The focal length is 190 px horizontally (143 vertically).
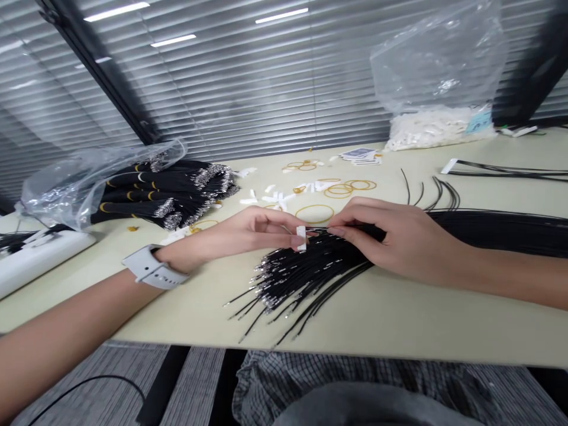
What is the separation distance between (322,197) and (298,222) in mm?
134

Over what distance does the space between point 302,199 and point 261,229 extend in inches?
4.91

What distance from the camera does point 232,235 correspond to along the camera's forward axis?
165 millimetres

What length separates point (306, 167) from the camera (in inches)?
17.47

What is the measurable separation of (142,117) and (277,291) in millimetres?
731

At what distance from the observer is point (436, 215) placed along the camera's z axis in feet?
0.748

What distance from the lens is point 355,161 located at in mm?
438

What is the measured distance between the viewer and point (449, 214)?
226 millimetres

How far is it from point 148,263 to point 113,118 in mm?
756

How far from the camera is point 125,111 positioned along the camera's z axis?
510mm

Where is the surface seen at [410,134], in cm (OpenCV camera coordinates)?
(28.7, -23.8, 43.8)

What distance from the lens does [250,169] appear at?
47.9 cm

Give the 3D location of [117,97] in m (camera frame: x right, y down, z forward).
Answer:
(-0.457, -0.420, 0.483)

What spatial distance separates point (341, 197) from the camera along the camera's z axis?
0.307 meters

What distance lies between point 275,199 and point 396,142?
0.367 meters

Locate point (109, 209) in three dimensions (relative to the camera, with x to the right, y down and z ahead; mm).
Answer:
(-301, -7, 306)

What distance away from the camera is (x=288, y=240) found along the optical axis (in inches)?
7.01
